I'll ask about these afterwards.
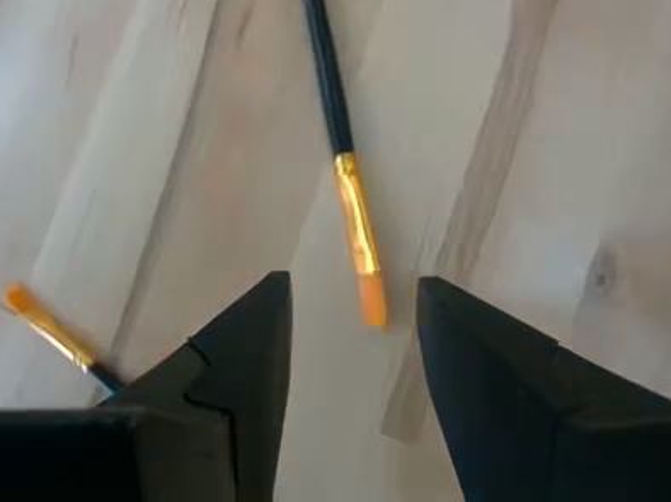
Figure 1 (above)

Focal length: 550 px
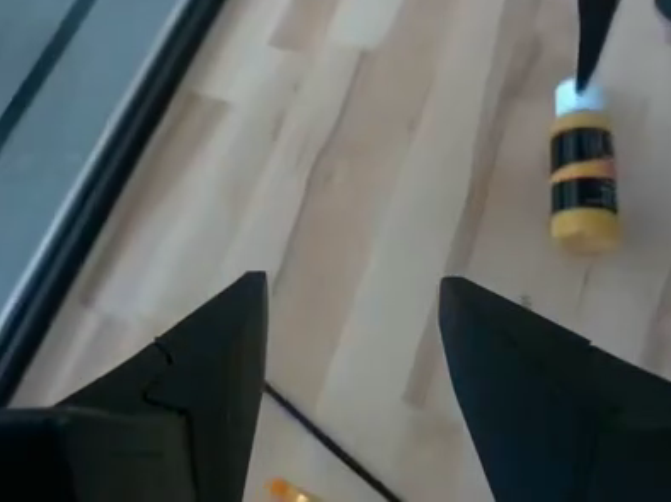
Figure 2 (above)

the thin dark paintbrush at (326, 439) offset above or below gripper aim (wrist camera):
down 0.168 meters
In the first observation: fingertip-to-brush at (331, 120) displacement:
left 0.002 meters, then up 0.019 meters, then forward 0.082 meters
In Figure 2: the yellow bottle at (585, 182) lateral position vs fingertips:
right 0.139 meters
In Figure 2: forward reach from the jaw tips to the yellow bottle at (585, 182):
0.183 meters
